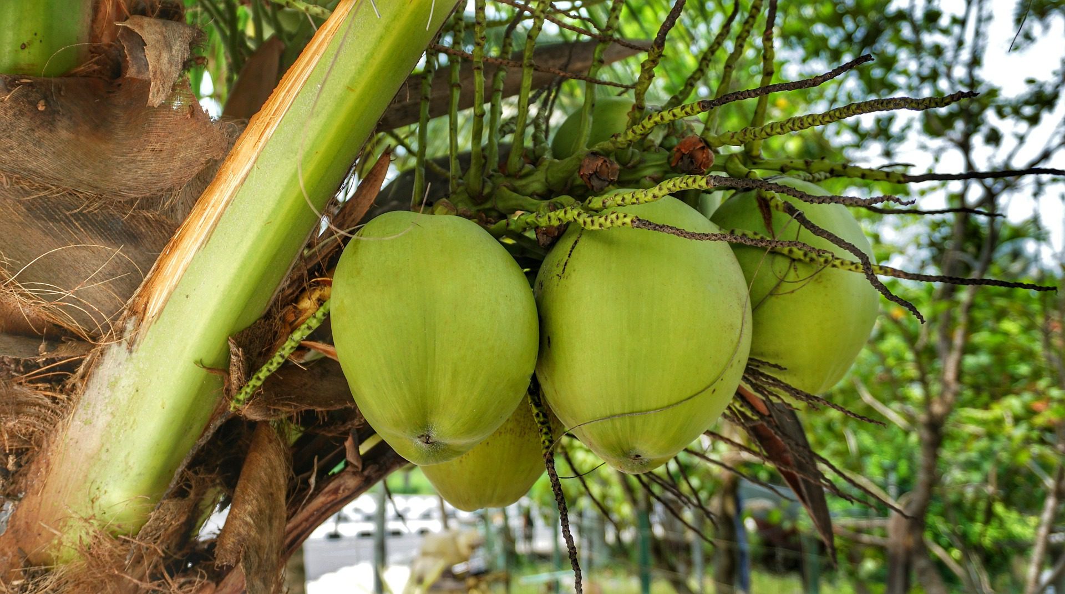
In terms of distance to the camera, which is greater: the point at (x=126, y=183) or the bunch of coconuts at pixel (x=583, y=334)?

When the point at (x=126, y=183) and the bunch of coconuts at pixel (x=583, y=334) are compared by camera distance, the farther is the point at (x=126, y=183).

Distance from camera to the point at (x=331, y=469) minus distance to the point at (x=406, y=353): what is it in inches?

The depth gap between the point at (x=406, y=353) and the farther point at (x=331, y=469) is 12.5 in.

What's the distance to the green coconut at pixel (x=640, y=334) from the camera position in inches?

The camera sees the green coconut at pixel (x=640, y=334) at a depth of 29.8 in.

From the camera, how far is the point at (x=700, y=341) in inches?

The z-distance from the camera to the point at (x=700, y=341) is 30.2 in.

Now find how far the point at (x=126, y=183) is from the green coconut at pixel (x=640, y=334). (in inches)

The actual distance between the green coconut at pixel (x=640, y=334) and the point at (x=126, y=183) is close to 19.4 in.

